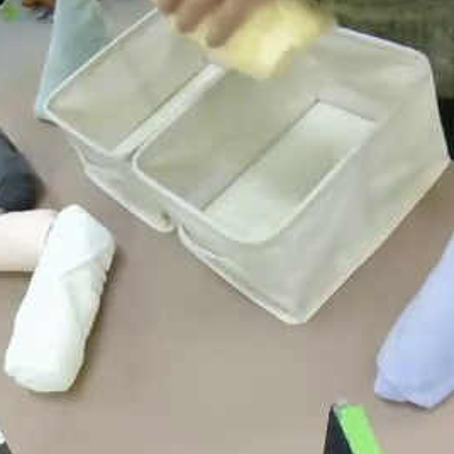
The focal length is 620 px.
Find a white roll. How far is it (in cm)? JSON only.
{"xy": [44, 358], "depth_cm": 65.1}
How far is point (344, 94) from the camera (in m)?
0.724
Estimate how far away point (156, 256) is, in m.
0.758
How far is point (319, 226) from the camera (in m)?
0.545
